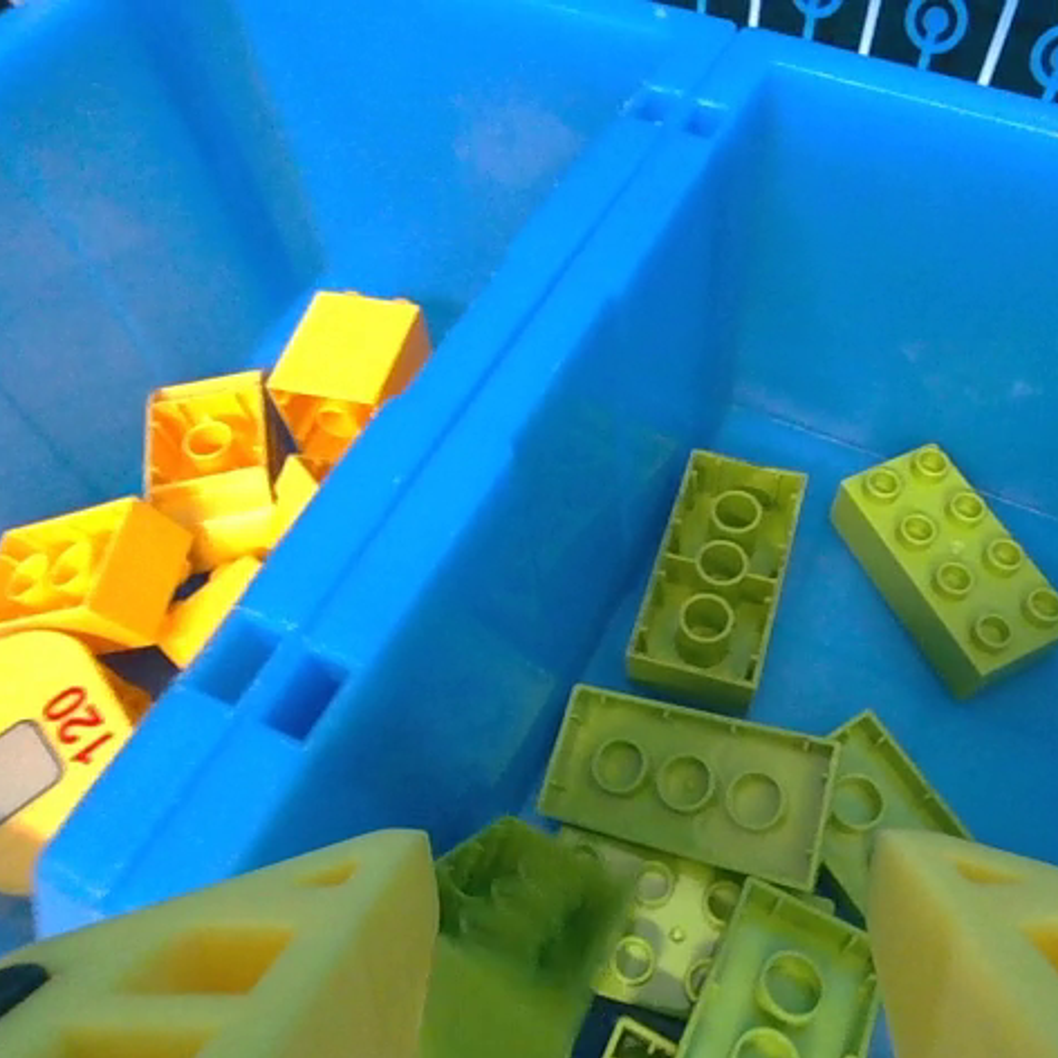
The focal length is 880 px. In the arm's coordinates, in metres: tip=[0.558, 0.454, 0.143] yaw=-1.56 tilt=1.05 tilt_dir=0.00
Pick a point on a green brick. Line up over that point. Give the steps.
Green brick: at (716, 581)
Where the gripper would land: (641, 994)
Error right in the image ≈ 0.018 m
Error up in the image ≈ 0.090 m
Image right, in the arm's axes = (cos(yaw), sin(yaw)) = (cos(-1.56), sin(-1.56)) = (0.011, -1.000)
Image up, in the arm's axes = (-sin(yaw), cos(yaw)) = (1.000, 0.011)
Move = error right × image right + error up × image up = 0.018 × (0.011, -1.000) + 0.090 × (1.000, 0.011) = (0.090, -0.017) m
New position = tip + move = (0.558, 0.454) + (0.090, -0.017) = (0.648, 0.437) m
Length of the move = √(0.090² + (-0.017)²) = 0.092 m
Lined up before the move (within 0.02 m)? 0.092 ≥ 0.02, so no
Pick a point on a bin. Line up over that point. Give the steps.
Bin: at (149, 173)
Where the gripper would land: (641, 994)
Error right in the image ≈ -0.131 m
Error up in the image ≈ 0.188 m
Image right, in the arm's axes = (cos(yaw), sin(yaw)) = (cos(-1.56), sin(-1.56)) = (0.011, -1.000)
Image up, in the arm's axes = (-sin(yaw), cos(yaw)) = (1.000, 0.011)
Move = error right × image right + error up × image up = -0.131 × (0.011, -1.000) + 0.188 × (1.000, 0.011) = (0.187, 0.133) m
New position = tip + move = (0.558, 0.454) + (0.187, 0.133) = (0.745, 0.587) m
Length of the move = √(0.187² + 0.133²) = 0.229 m
Lined up before the move (within 0.02 m)? 0.229 ≥ 0.02, so no
